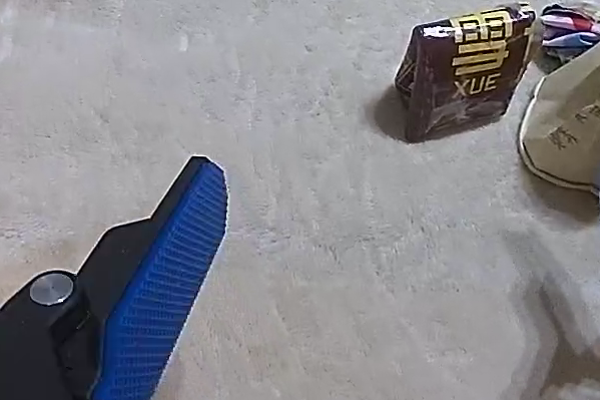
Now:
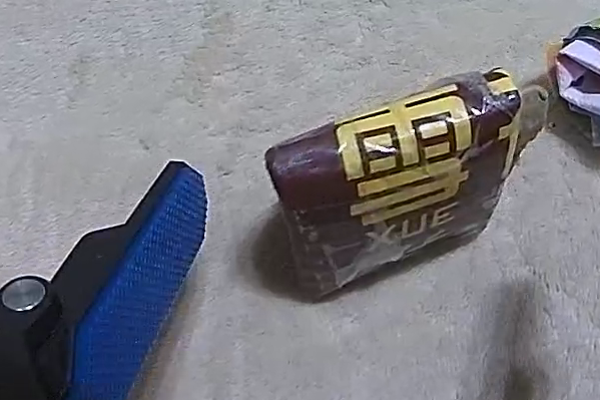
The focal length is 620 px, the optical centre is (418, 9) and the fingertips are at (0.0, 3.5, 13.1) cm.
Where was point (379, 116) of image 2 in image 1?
[469, 15]
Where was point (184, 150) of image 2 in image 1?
[331, 55]
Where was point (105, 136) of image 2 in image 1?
[282, 42]
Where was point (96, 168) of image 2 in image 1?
[279, 58]
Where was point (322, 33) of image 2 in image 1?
[406, 4]
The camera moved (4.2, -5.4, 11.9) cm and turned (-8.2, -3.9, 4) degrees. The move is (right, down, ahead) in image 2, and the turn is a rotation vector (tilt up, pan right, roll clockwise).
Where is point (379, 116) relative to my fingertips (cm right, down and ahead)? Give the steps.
Match in image 1: (469, 15)
Lens distortion: small
Without the rotation = (469, 15) rotated by (8.2, 3.9, -4) degrees = (510, -80)
Parallax in y = -80 - 116 = -196 px
Pixels from centre = -80 - 9 = -89 px
Depth = (focal length · move down - pixels from centre · move ahead) / parallax = (620 · (-5.4) - (-89) · 11.9) / (-196) = (-3348 - (-1059.1)) / (-196) = -2288.9 / (-196) = 11.7 cm
Right of the camera = (x - centre x) · depth / focal length = (379 - 418) · 11.7 / 620 = -0.7 cm
Down from the camera = (y - centre y) · depth / focal length = (116 - 9) · 11.7 / 620 = 2.0 cm
From the fingertips = (right, down, depth) - fingertips = (-0.7, 2.0, 11.7) - (0.0, 3.5, 13.1) = (-0.7, -1.5, -1.4) cm
Would closing now pinch that exact spot? maybe
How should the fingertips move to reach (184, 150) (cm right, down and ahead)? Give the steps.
Match in image 1: (331, 55)
Lens distortion: too large to triangulate
Estimated depth ≈ 15.0 cm
Right of the camera ≈ -6.1 cm
Down from the camera ≈ 3.7 cm
From the fingertips = (right, down, depth) - fingertips = (-6.1, 3.7, 15.0) - (0.0, 3.5, 13.1) = (-6.1, 0.2, 1.9) cm
Would closing now pinch that exact spot? no
